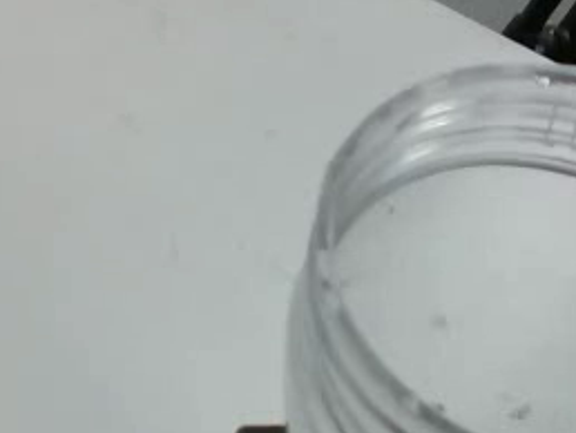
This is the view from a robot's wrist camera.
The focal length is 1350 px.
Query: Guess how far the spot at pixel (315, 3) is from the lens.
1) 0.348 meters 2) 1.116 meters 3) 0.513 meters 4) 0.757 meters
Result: 4
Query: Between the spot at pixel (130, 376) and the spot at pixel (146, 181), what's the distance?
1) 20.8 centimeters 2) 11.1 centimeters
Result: 2
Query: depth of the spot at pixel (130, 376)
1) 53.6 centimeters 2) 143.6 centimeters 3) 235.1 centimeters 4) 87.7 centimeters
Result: 1
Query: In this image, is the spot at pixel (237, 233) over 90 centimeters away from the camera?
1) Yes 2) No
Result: 2
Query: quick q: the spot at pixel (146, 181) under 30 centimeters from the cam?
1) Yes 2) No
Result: 2
